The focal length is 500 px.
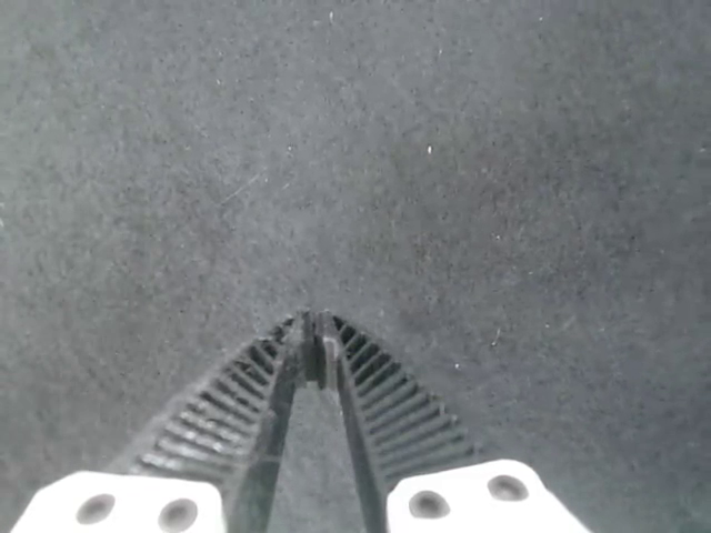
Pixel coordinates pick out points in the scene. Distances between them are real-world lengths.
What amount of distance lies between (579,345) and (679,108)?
67 millimetres

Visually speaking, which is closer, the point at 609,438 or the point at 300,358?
the point at 300,358

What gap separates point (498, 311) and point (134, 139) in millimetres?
122

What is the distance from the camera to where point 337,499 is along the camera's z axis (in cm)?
15.6

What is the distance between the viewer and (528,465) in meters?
0.14

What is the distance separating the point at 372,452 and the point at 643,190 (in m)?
0.10

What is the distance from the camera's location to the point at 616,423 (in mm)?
139

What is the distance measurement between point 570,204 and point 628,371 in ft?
0.16

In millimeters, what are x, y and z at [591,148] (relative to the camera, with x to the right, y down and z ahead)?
(65, -30, 135)

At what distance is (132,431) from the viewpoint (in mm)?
168

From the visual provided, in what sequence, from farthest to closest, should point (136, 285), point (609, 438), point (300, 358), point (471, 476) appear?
point (136, 285), point (609, 438), point (300, 358), point (471, 476)

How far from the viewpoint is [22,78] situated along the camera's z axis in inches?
6.50

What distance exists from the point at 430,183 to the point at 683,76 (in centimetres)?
7.0

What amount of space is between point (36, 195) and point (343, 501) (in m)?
0.14

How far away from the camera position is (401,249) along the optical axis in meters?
0.15

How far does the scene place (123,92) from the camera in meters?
0.16

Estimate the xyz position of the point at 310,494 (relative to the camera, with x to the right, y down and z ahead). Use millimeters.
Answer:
(-12, 73, 157)

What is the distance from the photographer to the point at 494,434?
14.5cm

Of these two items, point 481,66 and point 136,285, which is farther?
point 136,285

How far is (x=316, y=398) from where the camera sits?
154 millimetres

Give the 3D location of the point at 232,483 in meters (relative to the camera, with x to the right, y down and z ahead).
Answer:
(-0.018, 0.035, 0.078)

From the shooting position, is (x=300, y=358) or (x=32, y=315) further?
(x=32, y=315)

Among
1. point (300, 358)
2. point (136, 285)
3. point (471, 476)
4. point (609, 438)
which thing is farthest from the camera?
point (136, 285)
